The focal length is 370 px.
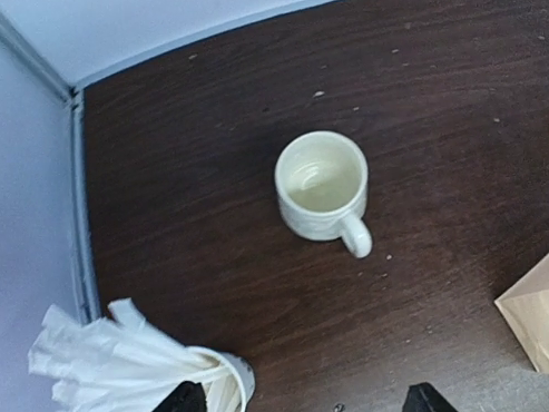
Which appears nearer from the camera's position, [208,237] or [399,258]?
[399,258]

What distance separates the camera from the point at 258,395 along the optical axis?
384 millimetres

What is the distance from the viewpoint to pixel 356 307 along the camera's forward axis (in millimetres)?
400

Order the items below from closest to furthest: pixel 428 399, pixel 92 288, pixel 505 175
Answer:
pixel 428 399 < pixel 505 175 < pixel 92 288

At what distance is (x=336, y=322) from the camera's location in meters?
0.398

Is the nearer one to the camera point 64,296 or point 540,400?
point 540,400

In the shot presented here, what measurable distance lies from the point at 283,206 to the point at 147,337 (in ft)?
0.677

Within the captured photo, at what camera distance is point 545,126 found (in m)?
0.432

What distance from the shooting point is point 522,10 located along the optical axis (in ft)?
1.653

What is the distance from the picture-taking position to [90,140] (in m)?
0.530

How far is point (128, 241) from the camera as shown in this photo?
46.6 centimetres

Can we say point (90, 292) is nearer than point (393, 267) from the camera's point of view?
No

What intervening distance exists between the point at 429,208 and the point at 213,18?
0.452 m

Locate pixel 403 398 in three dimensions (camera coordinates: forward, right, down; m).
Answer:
(0.359, 0.140, 0.213)

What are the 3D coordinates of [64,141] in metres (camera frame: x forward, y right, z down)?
(0.576, -0.366, -0.110)

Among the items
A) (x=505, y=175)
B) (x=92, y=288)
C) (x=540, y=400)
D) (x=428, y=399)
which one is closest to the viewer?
(x=428, y=399)

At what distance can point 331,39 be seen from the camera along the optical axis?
523mm

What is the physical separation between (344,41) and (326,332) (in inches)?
16.06

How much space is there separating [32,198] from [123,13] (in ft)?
1.011

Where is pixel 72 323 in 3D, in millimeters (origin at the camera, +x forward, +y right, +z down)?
(227, -141, 80)

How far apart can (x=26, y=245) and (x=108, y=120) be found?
0.227 metres

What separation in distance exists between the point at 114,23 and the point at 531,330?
0.704 metres

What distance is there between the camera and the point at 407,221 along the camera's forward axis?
1.384 feet
